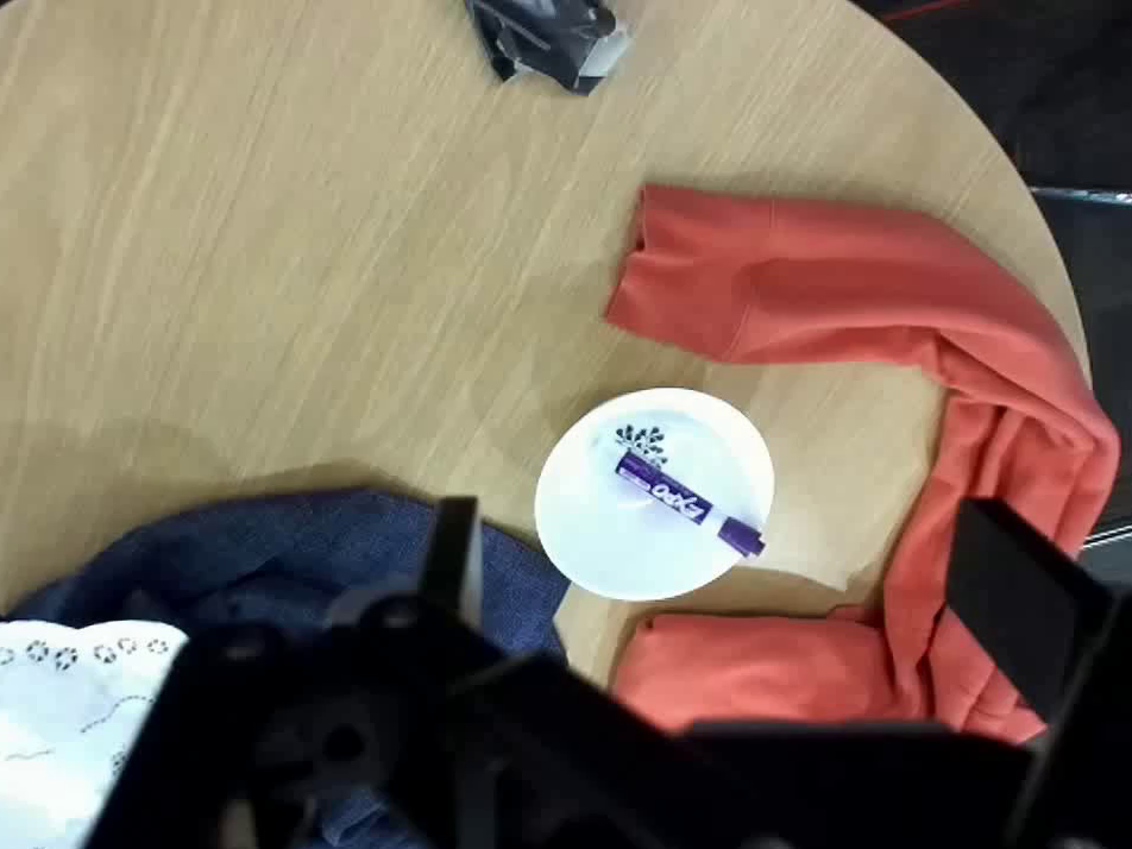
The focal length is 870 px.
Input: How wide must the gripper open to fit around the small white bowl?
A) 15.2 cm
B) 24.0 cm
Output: A)
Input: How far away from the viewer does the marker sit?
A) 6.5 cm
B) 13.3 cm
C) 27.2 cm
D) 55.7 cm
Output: D)
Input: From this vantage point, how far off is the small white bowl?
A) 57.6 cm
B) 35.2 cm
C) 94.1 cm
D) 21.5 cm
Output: A)
